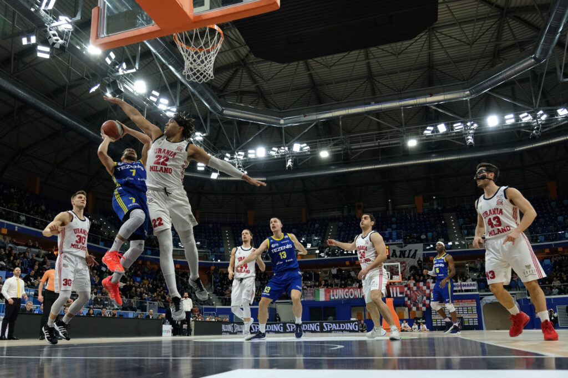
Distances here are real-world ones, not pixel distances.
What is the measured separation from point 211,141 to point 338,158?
31.6 feet

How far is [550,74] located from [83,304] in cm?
2498

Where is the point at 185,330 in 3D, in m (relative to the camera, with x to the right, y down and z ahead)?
(-4.06, 5.82, 18.28)

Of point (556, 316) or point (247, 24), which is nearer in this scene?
point (247, 24)

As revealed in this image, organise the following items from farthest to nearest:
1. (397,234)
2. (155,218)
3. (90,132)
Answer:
(397,234), (90,132), (155,218)

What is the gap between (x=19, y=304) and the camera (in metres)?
10.6

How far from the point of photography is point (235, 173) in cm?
513

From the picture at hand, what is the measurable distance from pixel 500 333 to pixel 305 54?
11.3 metres

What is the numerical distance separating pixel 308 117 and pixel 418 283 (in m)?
9.71

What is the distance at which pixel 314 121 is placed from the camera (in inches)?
863

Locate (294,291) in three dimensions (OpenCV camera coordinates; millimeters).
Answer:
(197, 1875, 8078)

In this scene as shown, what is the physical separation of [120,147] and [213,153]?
16.0 feet

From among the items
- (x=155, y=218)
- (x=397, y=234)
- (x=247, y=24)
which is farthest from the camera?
(x=397, y=234)

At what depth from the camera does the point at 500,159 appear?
104 feet

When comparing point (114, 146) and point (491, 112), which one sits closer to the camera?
point (114, 146)

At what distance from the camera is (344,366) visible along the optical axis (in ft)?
9.04

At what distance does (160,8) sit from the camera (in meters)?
5.31

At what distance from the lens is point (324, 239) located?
33.5 meters

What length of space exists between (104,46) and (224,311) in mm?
21118

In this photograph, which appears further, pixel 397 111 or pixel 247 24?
pixel 397 111

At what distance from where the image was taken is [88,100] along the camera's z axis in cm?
2261

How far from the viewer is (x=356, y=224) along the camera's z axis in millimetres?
33281

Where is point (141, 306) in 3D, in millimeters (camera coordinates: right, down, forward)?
(-5560, 4585, 17328)
